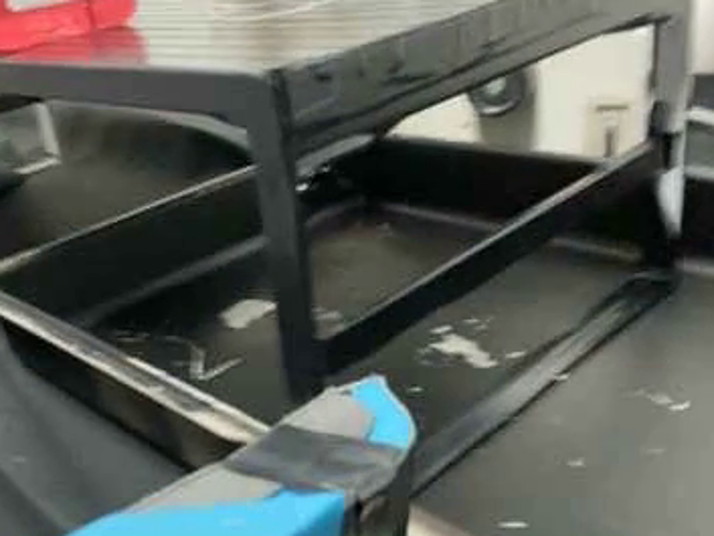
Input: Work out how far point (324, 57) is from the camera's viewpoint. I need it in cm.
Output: About 23.5 centimetres.
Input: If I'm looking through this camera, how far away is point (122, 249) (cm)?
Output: About 46.1 centimetres.
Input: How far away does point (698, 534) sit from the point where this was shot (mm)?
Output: About 283 millimetres.
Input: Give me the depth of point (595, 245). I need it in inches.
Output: About 18.8 inches.
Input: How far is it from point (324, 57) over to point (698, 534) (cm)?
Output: About 17.8 centimetres.
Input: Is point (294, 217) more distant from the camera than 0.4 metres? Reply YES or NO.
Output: NO.
